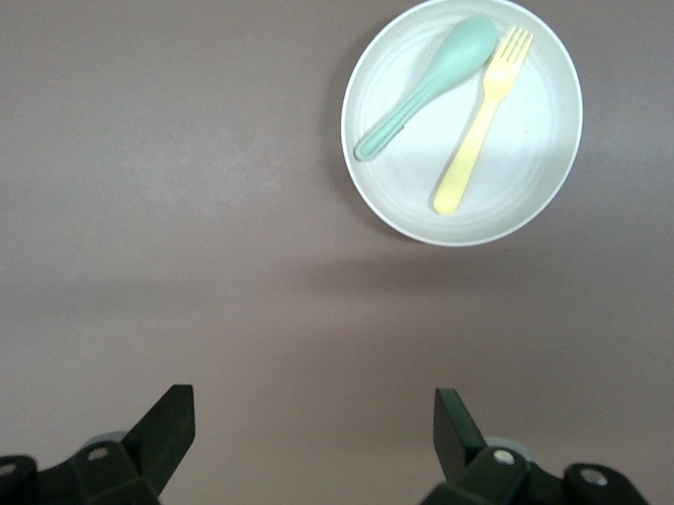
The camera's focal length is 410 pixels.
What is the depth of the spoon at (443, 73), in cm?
32.3
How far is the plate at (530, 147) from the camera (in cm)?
34.3
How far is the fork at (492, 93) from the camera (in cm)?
33.0
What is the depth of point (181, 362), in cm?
39.5
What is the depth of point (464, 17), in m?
0.331
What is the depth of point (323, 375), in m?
0.401
